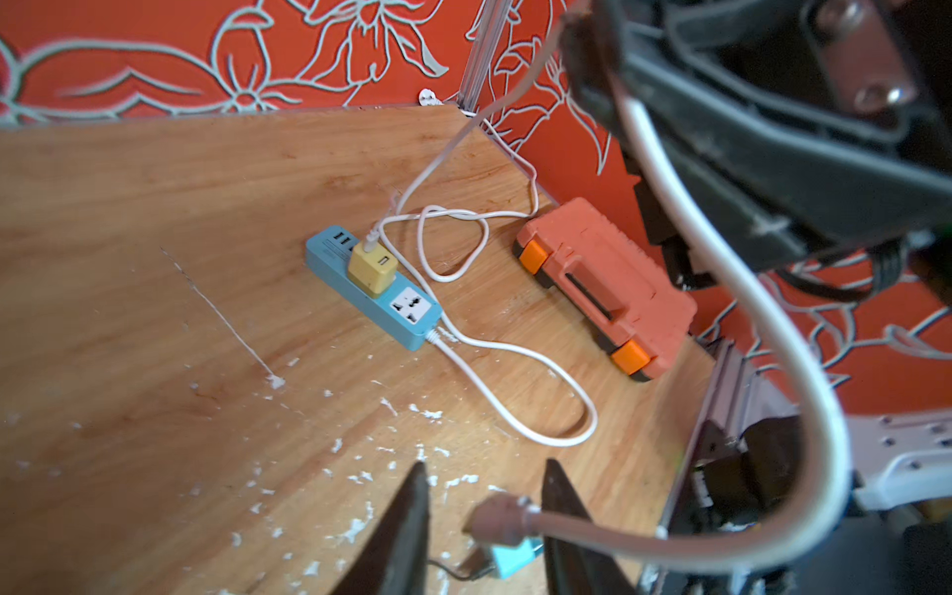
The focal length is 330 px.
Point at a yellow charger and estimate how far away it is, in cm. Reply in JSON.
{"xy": [371, 267], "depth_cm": 31.8}
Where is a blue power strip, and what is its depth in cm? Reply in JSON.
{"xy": [329, 262], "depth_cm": 35.5}
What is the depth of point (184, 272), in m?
0.320
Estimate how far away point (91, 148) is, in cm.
35.7
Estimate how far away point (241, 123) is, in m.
0.465
